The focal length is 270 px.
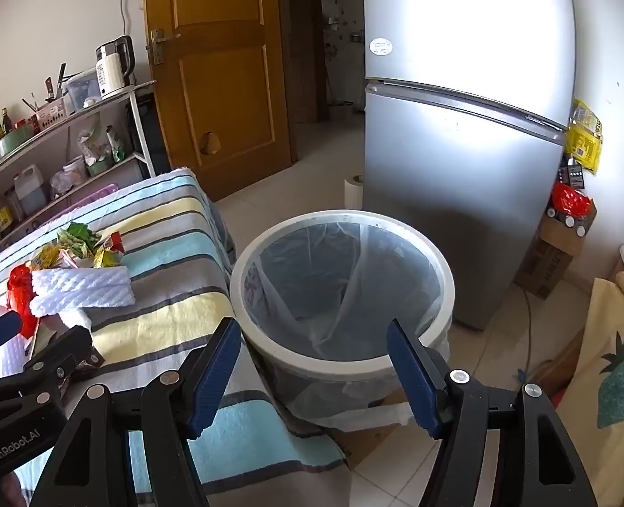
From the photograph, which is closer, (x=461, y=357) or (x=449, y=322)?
(x=449, y=322)

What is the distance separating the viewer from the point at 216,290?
0.221m

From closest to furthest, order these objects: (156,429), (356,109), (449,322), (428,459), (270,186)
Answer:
(156,429) → (449,322) → (428,459) → (270,186) → (356,109)

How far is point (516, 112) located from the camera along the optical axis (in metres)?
0.365

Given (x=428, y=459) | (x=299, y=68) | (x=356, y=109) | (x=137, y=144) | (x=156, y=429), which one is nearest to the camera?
(x=156, y=429)

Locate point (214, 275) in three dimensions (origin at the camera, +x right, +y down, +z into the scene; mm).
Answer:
(-89, 20, 238)

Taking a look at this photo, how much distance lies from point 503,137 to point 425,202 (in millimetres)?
259

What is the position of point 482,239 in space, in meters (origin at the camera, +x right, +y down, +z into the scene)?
(0.395, -0.032, 0.543)

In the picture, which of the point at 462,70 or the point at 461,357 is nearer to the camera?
the point at 462,70

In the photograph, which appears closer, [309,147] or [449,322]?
[449,322]

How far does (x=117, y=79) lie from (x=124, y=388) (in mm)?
1089

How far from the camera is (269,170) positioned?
1.609m

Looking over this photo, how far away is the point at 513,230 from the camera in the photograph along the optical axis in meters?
0.473

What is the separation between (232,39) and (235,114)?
1.397ft

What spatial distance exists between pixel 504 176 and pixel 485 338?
499 mm

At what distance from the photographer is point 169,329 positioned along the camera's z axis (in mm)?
185

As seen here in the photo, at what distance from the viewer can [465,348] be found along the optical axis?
66.6 cm

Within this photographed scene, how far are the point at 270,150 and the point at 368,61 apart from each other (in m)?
1.106

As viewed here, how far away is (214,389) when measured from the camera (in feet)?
0.266

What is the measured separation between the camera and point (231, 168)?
4.594ft

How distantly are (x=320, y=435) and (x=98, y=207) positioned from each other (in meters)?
0.516

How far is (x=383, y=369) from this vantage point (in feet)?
0.634

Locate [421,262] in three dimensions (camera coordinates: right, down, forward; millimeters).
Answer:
(136, 11, 321)
